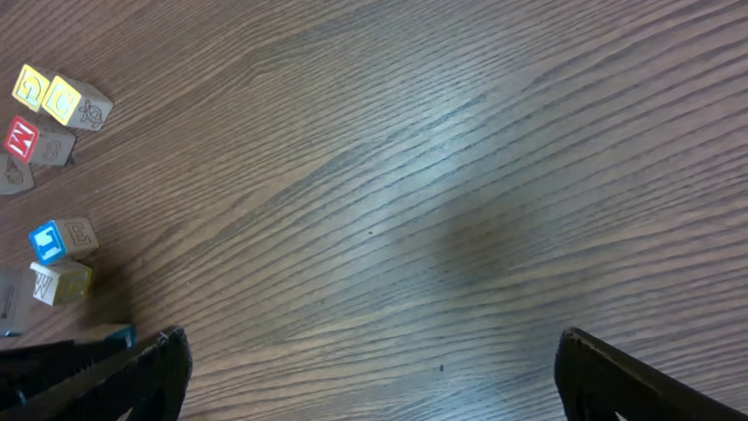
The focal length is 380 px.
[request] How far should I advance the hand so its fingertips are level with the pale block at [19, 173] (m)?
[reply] 0.24
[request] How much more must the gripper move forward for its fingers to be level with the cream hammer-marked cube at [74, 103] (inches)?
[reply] 9
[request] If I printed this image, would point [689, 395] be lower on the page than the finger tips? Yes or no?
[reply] yes
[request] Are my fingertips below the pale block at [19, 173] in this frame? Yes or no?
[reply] yes
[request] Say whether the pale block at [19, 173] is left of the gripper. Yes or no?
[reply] yes
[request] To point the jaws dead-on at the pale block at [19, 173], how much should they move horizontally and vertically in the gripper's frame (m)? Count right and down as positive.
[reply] [-0.32, 0.04]
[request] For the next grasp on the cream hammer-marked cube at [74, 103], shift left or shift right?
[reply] left
